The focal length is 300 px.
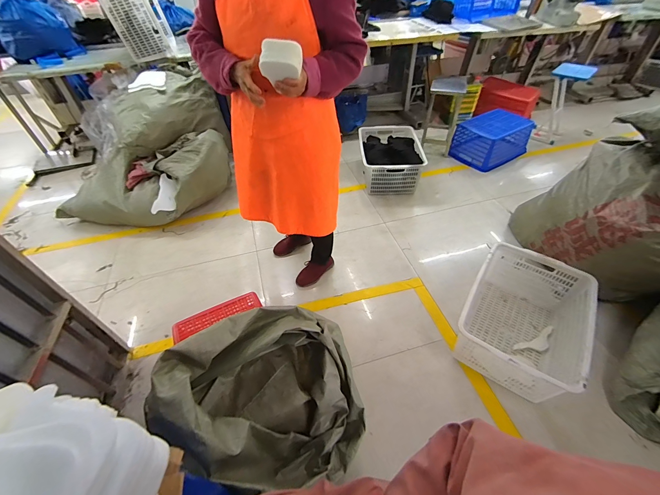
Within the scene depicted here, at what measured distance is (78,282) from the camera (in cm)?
152.3

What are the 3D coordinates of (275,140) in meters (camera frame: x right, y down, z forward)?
(-0.180, -0.355, 0.982)

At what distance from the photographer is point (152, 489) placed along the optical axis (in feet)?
1.33

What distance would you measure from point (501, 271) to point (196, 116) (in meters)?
1.95

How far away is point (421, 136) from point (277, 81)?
1.84m

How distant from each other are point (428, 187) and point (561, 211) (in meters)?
0.76

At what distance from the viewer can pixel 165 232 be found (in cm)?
178.1

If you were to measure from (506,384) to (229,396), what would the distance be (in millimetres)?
999

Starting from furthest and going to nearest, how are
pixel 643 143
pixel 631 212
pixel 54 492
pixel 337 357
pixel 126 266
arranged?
pixel 126 266
pixel 643 143
pixel 631 212
pixel 337 357
pixel 54 492

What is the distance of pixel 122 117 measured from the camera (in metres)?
1.61

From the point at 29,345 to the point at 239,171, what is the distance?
0.80 m

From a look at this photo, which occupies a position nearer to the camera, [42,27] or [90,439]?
[90,439]

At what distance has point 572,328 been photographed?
1.18 m

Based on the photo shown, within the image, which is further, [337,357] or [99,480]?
[337,357]

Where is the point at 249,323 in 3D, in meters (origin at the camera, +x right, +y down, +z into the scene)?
(-0.253, 0.241, 0.941)

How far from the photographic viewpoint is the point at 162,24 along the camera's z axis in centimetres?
197.6

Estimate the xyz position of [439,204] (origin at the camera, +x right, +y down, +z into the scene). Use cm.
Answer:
(72.3, -28.4, 197.1)

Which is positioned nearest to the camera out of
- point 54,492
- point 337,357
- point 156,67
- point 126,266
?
point 54,492

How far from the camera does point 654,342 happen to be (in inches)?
41.99

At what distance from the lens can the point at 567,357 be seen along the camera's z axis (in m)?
1.11

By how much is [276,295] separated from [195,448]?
839 mm

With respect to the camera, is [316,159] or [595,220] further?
[595,220]

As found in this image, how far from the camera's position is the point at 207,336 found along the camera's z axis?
33.55 inches
